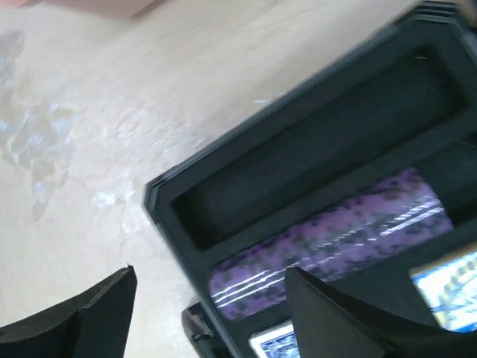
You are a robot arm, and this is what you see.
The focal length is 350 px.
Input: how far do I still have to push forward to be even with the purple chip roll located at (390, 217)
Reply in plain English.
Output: In the pointing direction, the distance still to close between the jaws and the purple chip roll is 3 cm.
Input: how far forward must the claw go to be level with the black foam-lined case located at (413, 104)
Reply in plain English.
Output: Looking down the gripper's axis, the fingertips are behind the black foam-lined case by 9 cm.
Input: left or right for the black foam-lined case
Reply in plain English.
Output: To reach the black foam-lined case, the hand has to go right.
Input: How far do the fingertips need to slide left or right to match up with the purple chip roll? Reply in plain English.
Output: The horizontal offset in the image from the tool tip to the purple chip roll is 9 cm to the right.
